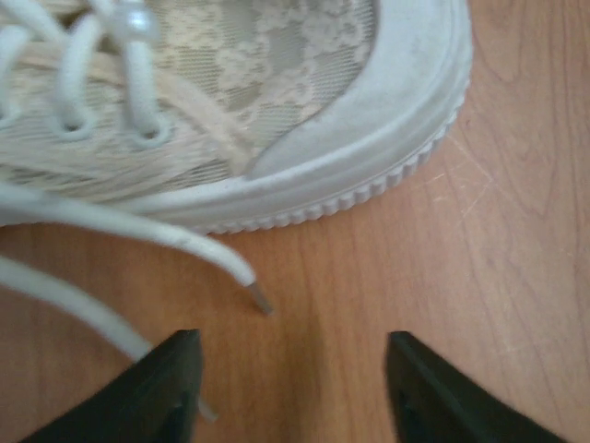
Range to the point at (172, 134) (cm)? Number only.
7.8
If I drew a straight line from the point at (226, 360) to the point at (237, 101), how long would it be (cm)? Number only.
8.5
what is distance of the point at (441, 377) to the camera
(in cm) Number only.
6.6
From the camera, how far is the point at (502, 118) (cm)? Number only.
13.3
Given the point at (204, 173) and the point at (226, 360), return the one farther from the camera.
point at (226, 360)
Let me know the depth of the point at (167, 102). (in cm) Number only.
7.6
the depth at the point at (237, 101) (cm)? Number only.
8.3
